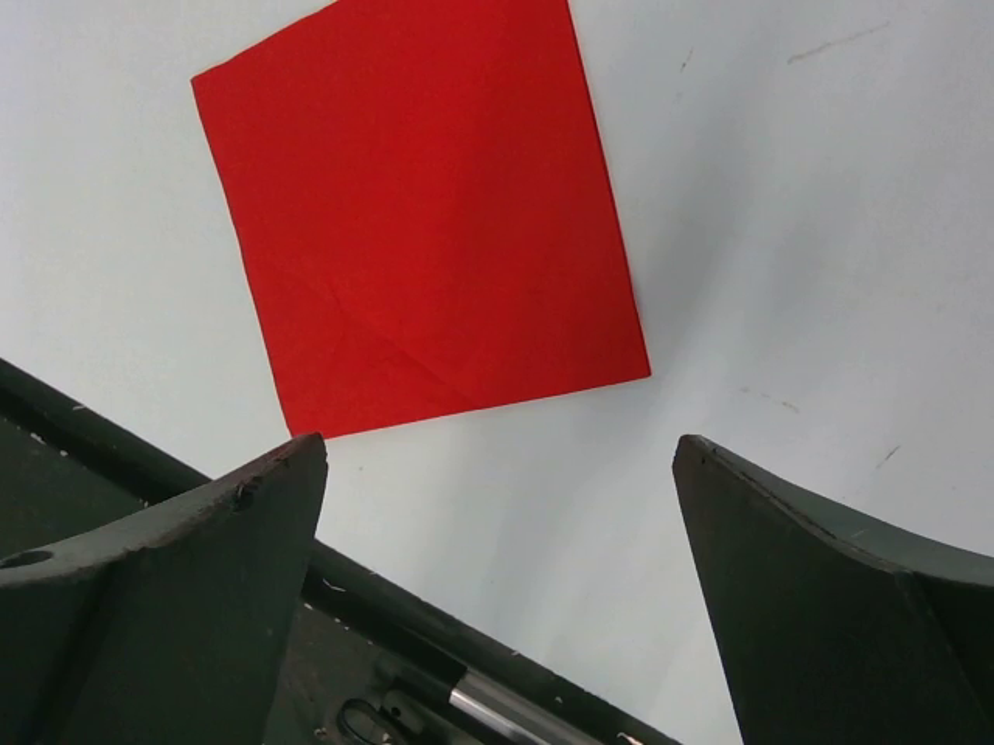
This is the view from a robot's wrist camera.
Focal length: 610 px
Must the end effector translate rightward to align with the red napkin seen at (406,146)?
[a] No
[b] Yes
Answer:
a
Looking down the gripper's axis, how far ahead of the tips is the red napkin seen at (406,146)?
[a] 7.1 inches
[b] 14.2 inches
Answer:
a
